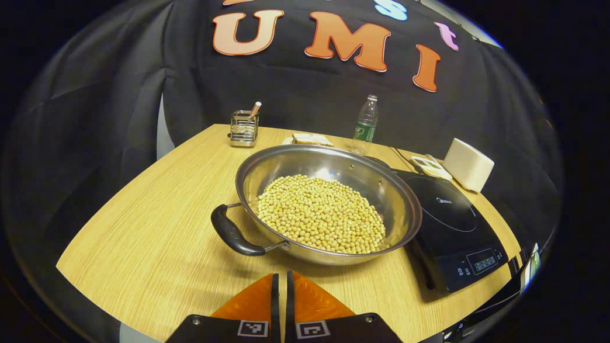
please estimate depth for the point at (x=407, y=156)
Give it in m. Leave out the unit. 0.695
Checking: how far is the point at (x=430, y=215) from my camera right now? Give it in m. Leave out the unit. 0.270
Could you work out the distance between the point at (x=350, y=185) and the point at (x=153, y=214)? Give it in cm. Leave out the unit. 35.8
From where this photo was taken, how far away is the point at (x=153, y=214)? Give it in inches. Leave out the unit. 8.4
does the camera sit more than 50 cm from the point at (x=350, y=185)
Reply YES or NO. NO.
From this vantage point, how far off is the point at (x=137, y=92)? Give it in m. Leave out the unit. 0.455
